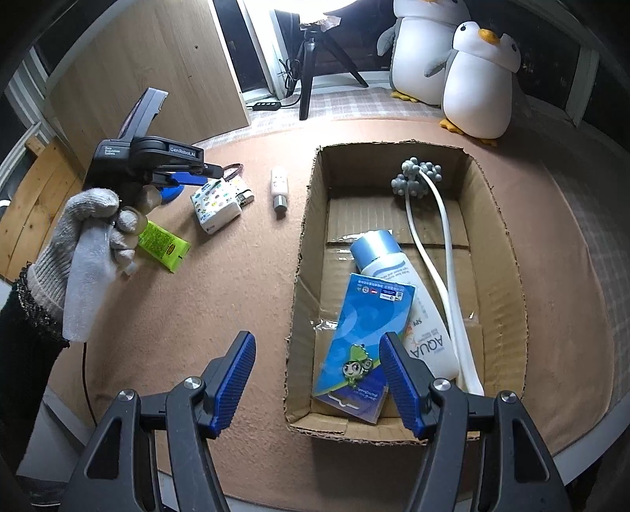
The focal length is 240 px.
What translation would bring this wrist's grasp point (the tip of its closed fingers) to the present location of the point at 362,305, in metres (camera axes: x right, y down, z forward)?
(0.035, -0.012, 0.057)

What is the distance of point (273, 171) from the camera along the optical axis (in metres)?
0.293

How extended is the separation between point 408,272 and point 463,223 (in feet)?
0.345

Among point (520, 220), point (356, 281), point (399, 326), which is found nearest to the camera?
point (399, 326)

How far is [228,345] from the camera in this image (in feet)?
0.741

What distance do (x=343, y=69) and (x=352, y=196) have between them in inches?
15.53

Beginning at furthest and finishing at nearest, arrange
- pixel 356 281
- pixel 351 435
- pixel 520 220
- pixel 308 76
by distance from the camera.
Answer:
1. pixel 308 76
2. pixel 520 220
3. pixel 356 281
4. pixel 351 435

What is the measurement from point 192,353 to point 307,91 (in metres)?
0.436

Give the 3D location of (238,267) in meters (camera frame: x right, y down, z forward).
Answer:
(-0.087, -0.007, 0.262)

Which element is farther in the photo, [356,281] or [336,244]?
[336,244]

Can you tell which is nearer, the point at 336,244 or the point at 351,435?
the point at 351,435

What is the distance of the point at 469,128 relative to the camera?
269 millimetres

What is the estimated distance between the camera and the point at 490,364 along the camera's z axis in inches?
6.13

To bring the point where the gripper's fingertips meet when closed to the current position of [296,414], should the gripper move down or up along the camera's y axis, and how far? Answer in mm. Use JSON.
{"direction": "down", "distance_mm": 60}

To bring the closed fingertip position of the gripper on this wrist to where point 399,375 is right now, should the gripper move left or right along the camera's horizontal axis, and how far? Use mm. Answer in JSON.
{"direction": "right", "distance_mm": 32}

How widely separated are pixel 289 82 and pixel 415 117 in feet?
0.862

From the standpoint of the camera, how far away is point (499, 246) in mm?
163

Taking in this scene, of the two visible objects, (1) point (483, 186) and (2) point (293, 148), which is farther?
(2) point (293, 148)

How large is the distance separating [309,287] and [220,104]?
1.357 ft

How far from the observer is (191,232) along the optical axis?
30.2 centimetres

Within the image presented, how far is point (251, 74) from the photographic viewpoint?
42.1cm

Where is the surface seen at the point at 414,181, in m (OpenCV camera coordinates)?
(0.103, -0.096, 0.226)

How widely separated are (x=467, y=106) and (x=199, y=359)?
0.476 meters

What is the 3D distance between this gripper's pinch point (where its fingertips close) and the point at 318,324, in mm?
83

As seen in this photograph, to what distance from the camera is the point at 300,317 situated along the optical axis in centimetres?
17.1

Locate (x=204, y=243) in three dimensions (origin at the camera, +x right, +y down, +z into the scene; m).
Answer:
(-0.143, -0.039, 0.288)

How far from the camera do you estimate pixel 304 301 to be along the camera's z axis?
0.180 m
